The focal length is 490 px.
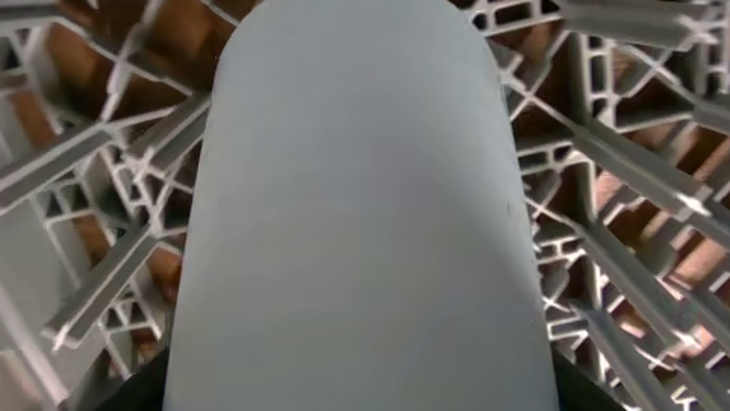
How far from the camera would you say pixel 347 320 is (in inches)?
2.64

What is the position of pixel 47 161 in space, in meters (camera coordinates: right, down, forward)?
(-0.114, -0.016, 0.173)

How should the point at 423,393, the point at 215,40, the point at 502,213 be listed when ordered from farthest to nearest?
the point at 215,40 → the point at 502,213 → the point at 423,393

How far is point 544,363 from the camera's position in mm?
79

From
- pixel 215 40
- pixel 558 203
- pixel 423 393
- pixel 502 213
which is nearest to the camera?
pixel 423 393

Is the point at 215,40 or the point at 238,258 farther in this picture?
the point at 215,40

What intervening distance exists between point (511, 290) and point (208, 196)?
53 millimetres

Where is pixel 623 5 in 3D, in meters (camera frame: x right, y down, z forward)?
(0.087, -0.068, 0.164)

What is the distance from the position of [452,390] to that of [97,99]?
21.6 centimetres

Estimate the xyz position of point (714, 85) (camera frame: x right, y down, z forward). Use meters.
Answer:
(0.153, -0.053, 0.215)

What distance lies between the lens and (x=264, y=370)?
2.60 inches

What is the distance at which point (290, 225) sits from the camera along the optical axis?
7.4 cm

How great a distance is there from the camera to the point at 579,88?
0.708ft

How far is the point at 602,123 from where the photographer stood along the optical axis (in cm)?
21.4

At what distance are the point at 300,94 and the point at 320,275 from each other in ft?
0.107

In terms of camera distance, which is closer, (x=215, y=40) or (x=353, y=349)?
(x=353, y=349)

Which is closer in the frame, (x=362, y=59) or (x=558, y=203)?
(x=362, y=59)

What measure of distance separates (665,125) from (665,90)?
0.64 inches

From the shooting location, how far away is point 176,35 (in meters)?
0.208

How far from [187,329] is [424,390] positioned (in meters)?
0.038

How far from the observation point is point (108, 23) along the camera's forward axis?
20.4 centimetres

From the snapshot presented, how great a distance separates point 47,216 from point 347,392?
0.226m

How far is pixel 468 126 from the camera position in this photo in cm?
8.8
